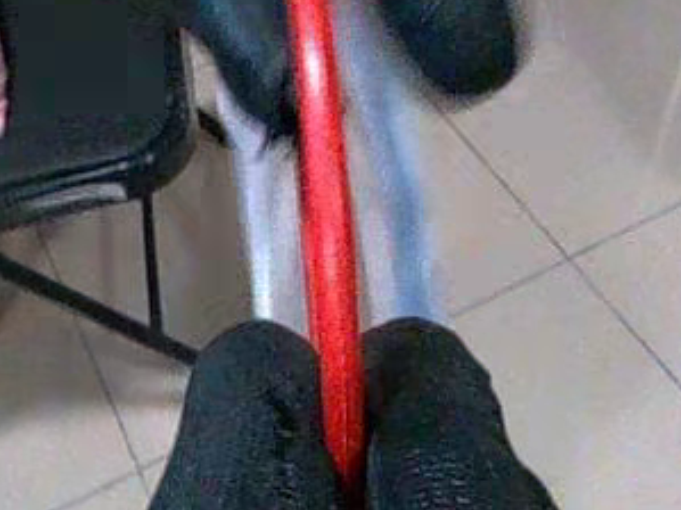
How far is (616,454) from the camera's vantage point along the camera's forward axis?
931 millimetres

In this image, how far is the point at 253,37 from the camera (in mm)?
106

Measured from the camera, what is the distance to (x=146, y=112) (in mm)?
797

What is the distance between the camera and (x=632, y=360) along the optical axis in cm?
98.6

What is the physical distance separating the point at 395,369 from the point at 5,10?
2.998 ft

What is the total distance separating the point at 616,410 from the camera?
3.135 ft

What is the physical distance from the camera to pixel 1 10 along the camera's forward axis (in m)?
0.894

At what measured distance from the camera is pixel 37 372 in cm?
108.6

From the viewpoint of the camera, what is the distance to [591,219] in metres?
1.096

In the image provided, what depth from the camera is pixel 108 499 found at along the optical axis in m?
0.981

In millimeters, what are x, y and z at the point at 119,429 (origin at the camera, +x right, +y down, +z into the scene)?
(-257, 202, 1035)

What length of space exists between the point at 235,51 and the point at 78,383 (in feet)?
3.370

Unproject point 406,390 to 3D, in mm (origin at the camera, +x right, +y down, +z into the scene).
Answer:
(6, 12, 81)

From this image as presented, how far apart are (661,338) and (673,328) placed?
0.017 meters

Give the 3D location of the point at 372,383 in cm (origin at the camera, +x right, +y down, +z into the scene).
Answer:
(0.3, 1.2, 8.4)
